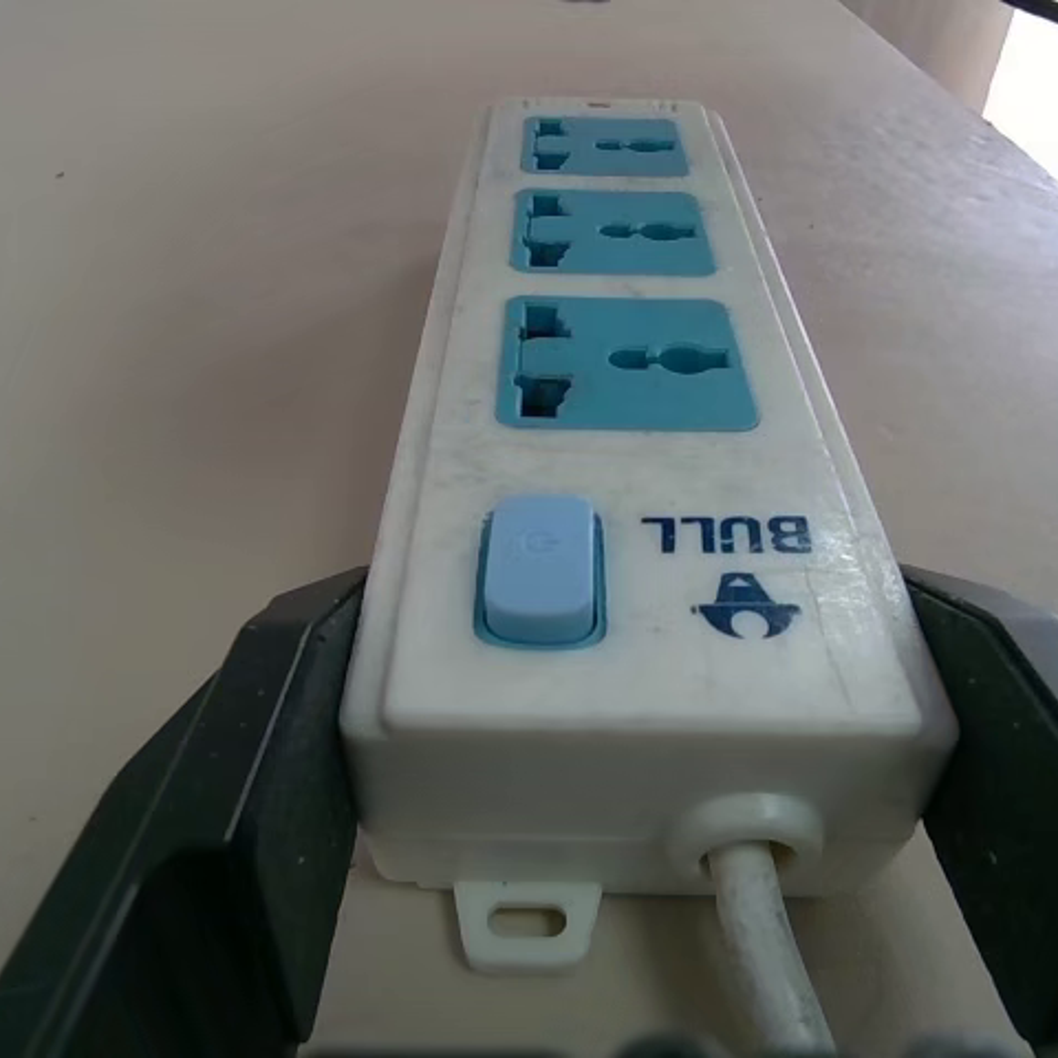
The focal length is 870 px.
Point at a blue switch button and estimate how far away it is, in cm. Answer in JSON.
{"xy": [543, 563], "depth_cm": 8.7}
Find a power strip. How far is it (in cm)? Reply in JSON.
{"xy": [640, 655], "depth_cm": 8.3}
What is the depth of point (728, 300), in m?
0.13
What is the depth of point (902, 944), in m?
0.09
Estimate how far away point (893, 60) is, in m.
0.34
